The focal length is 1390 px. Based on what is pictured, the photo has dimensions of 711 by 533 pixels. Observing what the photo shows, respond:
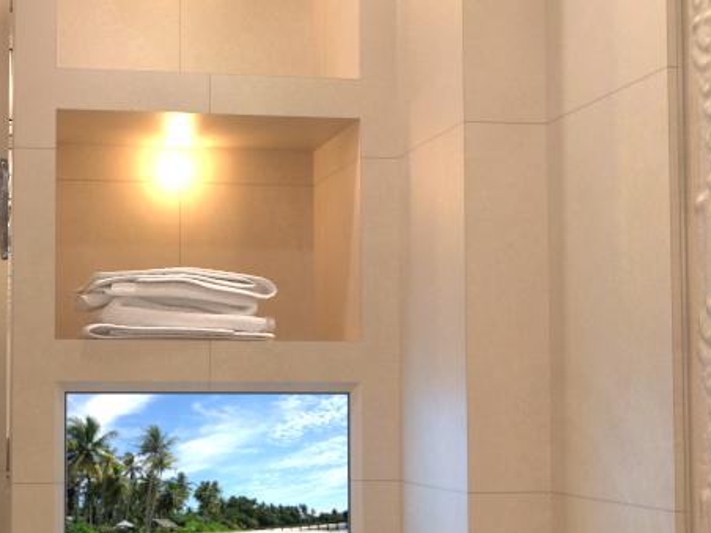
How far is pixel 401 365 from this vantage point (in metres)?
2.77

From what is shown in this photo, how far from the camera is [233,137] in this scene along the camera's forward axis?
9.78 ft

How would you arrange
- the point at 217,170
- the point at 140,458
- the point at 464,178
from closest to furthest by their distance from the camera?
the point at 464,178, the point at 140,458, the point at 217,170

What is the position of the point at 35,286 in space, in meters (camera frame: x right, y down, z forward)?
(-0.61, 0.04, 2.60)

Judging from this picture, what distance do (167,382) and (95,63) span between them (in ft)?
2.65

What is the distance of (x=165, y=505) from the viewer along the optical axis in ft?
8.70

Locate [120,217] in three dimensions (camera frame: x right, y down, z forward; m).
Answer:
(-0.51, -0.11, 3.03)

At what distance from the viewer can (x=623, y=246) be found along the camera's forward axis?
2219 mm

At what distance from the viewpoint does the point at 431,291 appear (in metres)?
2.61

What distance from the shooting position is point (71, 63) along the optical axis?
3.04 metres

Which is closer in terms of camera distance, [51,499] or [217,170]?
[51,499]

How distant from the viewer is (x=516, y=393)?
2.45m

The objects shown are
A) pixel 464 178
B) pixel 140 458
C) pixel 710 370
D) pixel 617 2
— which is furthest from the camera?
pixel 140 458

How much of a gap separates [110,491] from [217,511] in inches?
8.4

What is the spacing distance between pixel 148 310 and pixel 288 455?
1.30ft

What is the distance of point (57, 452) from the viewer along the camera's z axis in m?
2.59

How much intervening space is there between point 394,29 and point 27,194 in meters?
0.81

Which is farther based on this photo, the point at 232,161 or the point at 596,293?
the point at 232,161

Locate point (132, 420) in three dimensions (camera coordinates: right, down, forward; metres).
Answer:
(-0.43, 0.30, 2.65)

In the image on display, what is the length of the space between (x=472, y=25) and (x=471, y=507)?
831mm

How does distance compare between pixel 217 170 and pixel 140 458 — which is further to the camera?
pixel 217 170

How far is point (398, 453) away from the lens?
2.77 m

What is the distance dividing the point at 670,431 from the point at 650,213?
325mm
